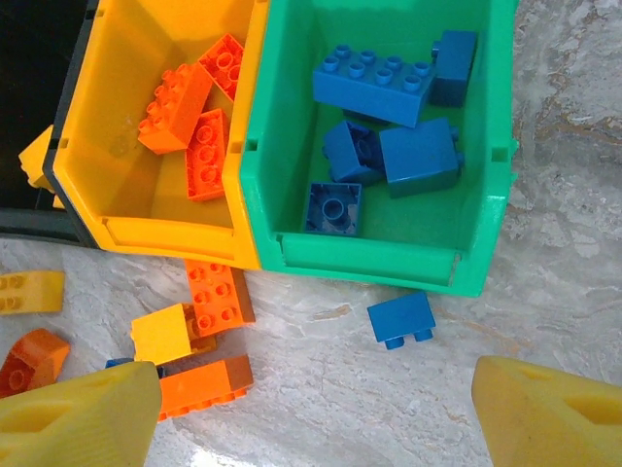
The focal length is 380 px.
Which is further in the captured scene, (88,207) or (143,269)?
(143,269)

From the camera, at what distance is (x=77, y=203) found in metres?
0.234

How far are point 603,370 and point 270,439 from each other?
190 millimetres

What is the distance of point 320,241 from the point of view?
7.95 inches

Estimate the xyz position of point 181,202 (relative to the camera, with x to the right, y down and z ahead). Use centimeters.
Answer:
(-9.8, -2.3, 28.2)

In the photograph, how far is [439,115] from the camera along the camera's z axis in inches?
9.49

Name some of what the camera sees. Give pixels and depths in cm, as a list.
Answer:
- black bin (34, 224): 27.3 cm

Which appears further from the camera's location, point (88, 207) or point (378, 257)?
point (88, 207)

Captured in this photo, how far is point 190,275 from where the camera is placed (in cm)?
24.8

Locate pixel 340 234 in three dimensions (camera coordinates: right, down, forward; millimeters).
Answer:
(17, 1, 224)

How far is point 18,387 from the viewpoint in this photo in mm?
273

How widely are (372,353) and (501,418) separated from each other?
0.494 ft

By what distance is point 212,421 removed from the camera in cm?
24.6

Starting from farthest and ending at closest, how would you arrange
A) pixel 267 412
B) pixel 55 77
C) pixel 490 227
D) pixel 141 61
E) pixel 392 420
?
1. pixel 55 77
2. pixel 141 61
3. pixel 267 412
4. pixel 392 420
5. pixel 490 227

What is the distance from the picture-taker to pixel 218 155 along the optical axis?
27.2 centimetres

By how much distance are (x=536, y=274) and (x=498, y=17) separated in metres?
0.135

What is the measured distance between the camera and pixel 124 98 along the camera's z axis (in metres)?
0.255

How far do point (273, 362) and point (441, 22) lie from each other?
24.0cm
